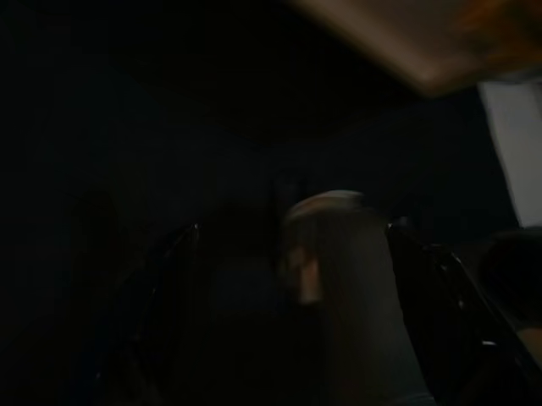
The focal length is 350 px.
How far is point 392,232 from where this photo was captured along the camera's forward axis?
4.18 inches

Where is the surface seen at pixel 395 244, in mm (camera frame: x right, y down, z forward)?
(36, 12, 103)

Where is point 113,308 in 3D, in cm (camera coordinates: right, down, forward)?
(-3.3, 2.2, 7.0)

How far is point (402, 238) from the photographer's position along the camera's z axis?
3.86 inches

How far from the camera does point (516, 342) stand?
64mm

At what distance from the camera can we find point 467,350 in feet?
0.227

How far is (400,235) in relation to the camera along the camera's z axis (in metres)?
0.100

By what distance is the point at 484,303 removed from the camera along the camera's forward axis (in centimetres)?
7.1

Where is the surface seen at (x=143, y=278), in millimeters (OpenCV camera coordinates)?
(-29, 17, 77)

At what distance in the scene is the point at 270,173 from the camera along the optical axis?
608 mm

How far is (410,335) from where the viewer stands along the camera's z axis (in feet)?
0.300

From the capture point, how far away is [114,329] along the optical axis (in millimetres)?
66

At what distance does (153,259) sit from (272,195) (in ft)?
1.695
